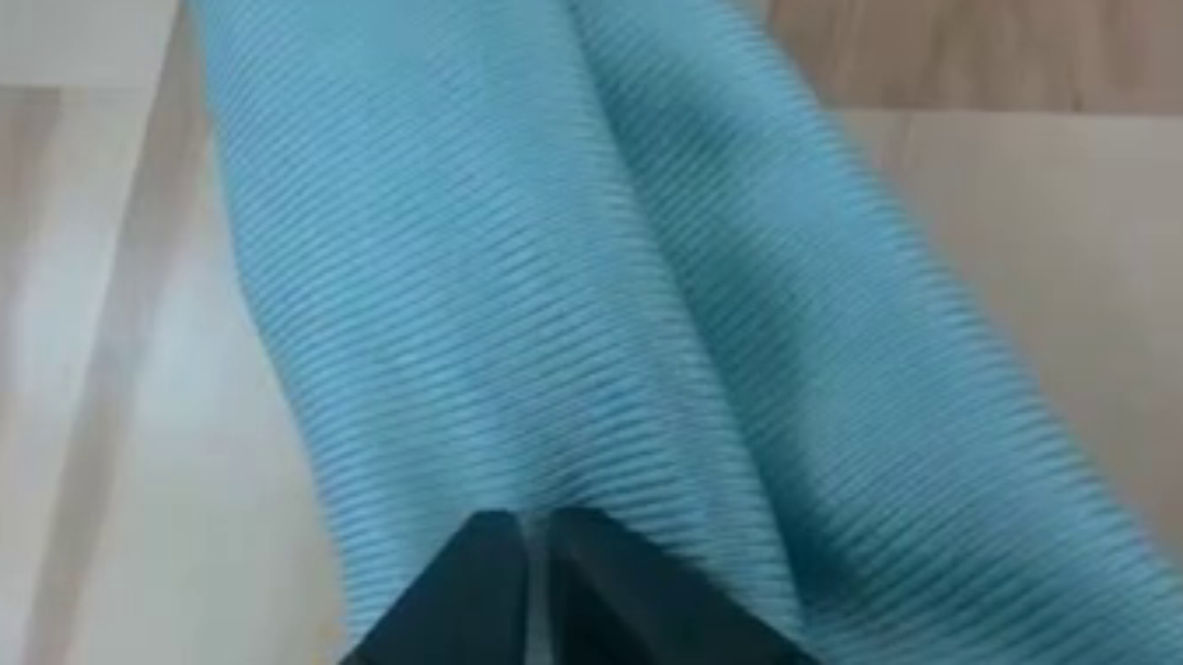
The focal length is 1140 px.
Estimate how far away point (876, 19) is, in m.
0.115
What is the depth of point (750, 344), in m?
0.109
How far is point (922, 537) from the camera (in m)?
0.096
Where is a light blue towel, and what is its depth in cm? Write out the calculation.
Location: (614, 309)
Endpoints: (346, 571), (867, 174)
Size in pixels = sqrt((867 - 346)^2 + (571 - 174)^2) = 655 px
True size: about 6.5 cm
Depth = focal length * true size / size in pixels = 1140 * 6.5 / 655 = 11.3 cm
